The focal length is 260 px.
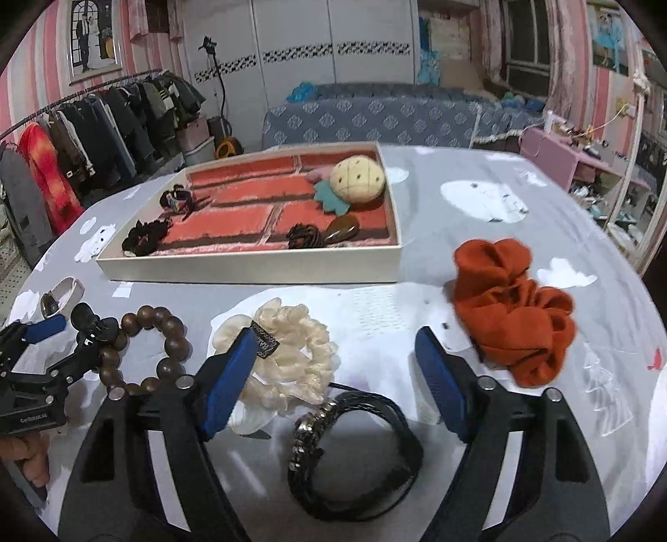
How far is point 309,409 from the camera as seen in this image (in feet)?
0.412

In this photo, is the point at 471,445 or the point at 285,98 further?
the point at 285,98

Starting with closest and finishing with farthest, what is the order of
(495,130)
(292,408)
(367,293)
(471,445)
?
(471,445) → (292,408) → (367,293) → (495,130)

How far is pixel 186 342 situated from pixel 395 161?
34.8cm

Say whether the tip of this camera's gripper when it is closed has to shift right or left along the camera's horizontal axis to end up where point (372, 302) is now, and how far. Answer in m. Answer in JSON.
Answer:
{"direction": "right", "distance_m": 0.026}

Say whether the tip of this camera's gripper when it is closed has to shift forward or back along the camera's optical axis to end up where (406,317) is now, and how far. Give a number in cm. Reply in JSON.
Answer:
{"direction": "forward", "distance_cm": 3.2}

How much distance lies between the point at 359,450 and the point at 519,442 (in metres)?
0.091

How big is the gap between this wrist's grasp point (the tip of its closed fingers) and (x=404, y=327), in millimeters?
52

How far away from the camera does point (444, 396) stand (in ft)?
0.232

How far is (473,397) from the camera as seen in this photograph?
0.199 ft

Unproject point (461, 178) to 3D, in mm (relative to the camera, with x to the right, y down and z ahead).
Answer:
(171, -115, 299)

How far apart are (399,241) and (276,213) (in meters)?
0.157

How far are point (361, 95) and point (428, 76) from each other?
115.7cm

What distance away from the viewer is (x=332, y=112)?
1.239 m

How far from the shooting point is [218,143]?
276.2 centimetres

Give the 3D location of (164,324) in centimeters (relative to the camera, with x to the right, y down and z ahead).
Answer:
(-12.9, 4.5, 16.2)

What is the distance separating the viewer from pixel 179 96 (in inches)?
66.68

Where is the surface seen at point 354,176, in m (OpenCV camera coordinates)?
(0.021, -0.089, 0.246)

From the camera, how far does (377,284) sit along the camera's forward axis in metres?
0.188

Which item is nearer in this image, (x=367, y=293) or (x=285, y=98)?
(x=367, y=293)

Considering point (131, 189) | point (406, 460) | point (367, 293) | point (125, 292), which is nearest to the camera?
point (406, 460)

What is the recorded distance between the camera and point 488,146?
1304 mm

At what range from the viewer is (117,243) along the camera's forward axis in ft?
0.795

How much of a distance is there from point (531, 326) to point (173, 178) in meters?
0.481

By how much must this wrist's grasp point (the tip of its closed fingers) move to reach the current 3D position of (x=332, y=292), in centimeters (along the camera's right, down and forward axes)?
(-0.2, -1.6, 5.8)

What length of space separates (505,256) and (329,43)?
11.329ft

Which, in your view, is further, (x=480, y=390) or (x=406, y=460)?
(x=406, y=460)
